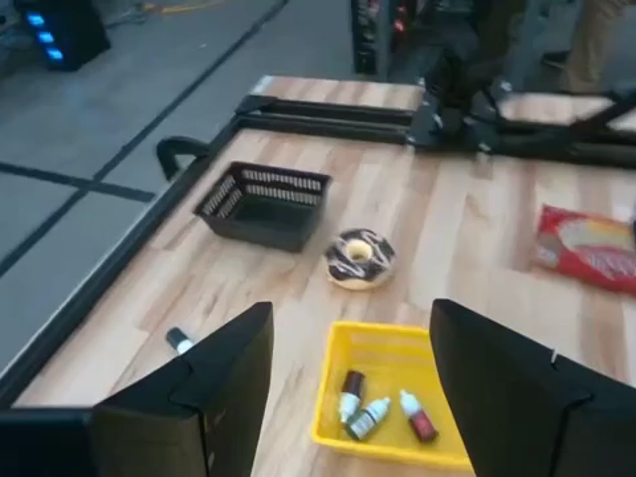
Point 236,419 and point 266,182: which of them is farther from the lens?
point 266,182
What is the distance between point 101,104 and point 390,424, measured point to point? [cm] Number only.
320.6
Which is the closer of the two, point 101,104 or point 469,322?
point 469,322
Could you estimate how far point 512,146 is from the camera? [cm] Number only.
62.9
quick check: point 390,424 or point 420,325 closer to cam?
point 390,424
How far are point 469,322 and point 420,325 from each other? [cm] Number only.
38.9
